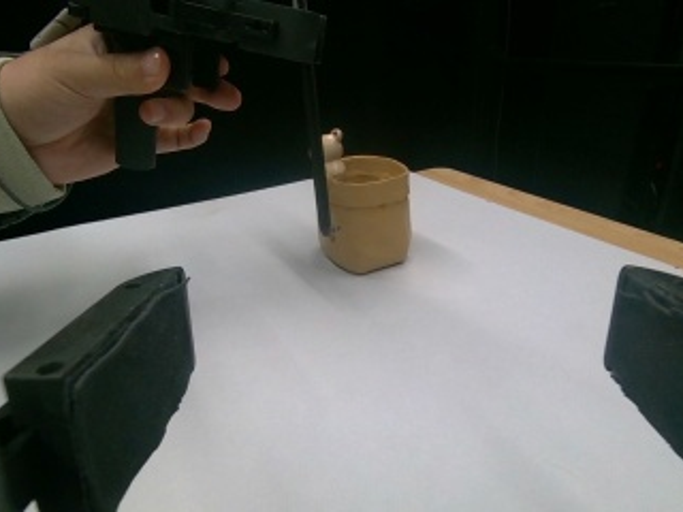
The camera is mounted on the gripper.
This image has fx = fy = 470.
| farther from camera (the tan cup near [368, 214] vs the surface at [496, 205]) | the surface at [496, 205] |
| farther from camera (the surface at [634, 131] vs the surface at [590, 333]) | the surface at [634, 131] |
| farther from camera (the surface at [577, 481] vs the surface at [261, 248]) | the surface at [261, 248] |
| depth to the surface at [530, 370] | 26.3 cm |
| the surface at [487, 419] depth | 23.1 cm |
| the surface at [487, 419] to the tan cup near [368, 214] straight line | 17.4 cm |
